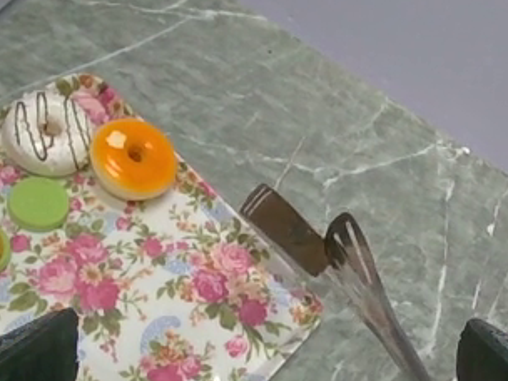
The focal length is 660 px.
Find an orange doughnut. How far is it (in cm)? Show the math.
Pixel: (132, 156)
Edges: (91, 159), (176, 159)
Span in the image = 176 - 91 = 85 px
True span ≈ 6.7 cm
Depth = focal length · true span / span in the image = 660 · 6.7 / 85 = 52.0 cm
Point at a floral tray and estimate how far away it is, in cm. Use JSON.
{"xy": [191, 316], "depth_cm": 50.9}
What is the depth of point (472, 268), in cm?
65.7
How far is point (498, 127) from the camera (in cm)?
71.3
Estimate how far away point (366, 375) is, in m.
0.55
